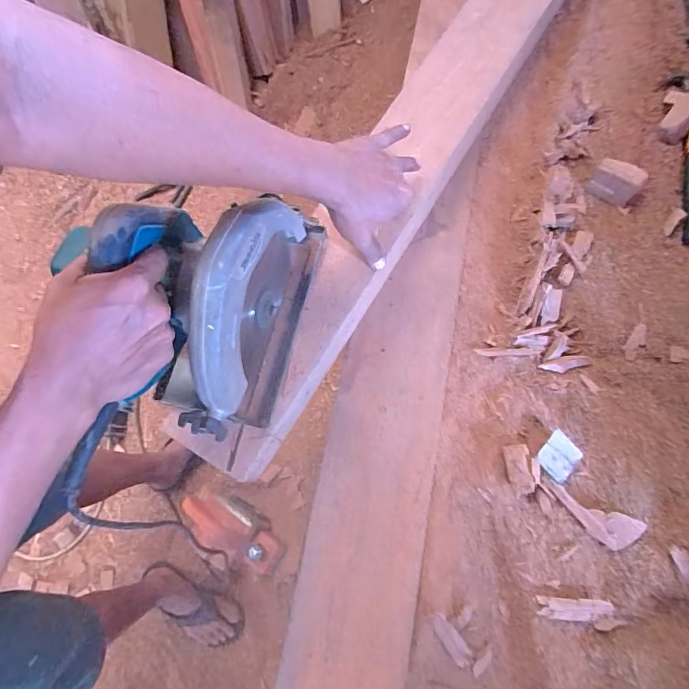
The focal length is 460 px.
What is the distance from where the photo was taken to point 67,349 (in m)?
0.302

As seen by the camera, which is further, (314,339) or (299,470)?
(299,470)

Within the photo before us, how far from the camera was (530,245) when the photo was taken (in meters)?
0.576

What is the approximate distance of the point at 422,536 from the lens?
48.3 centimetres

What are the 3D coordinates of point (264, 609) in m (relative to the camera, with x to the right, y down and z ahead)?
(-0.190, 0.627, 1.081)

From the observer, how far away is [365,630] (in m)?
0.463

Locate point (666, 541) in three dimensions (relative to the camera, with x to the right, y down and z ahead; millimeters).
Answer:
(335, 205, 474)

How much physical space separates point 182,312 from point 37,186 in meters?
1.781

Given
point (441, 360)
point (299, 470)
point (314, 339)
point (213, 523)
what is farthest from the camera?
point (299, 470)

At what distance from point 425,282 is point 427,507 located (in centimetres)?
26.7

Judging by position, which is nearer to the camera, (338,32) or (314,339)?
(314,339)

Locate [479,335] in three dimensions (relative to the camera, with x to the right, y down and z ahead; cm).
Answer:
(16.4, -1.1, 55.3)

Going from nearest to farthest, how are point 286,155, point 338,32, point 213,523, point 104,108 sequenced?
point 104,108
point 286,155
point 213,523
point 338,32

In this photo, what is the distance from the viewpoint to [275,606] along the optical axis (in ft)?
3.544

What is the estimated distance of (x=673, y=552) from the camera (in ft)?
1.524

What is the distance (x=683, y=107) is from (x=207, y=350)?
71.3cm

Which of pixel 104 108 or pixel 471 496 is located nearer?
pixel 104 108

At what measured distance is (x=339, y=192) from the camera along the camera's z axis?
15.25 inches

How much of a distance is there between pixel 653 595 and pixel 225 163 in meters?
0.573

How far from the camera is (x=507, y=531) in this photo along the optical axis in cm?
48.8

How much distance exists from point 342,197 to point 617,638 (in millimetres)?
512

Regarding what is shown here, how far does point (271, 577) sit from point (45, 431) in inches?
38.22

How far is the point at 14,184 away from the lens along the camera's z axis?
1.773 metres
